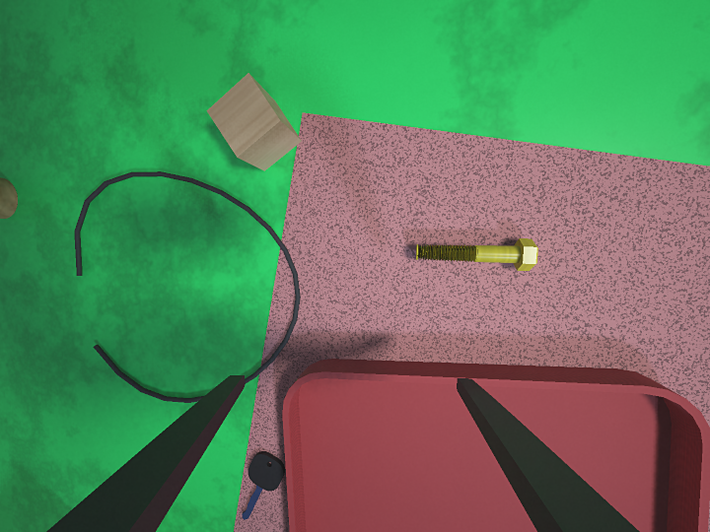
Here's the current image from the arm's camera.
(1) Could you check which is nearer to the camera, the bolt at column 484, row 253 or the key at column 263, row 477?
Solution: bolt
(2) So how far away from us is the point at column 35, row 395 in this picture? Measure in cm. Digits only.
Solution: 24.7
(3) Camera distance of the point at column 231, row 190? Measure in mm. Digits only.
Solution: 198
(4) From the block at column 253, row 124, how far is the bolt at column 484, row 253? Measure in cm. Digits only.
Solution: 14.6
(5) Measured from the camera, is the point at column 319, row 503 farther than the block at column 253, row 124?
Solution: yes
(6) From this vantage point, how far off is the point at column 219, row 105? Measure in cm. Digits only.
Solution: 16.0
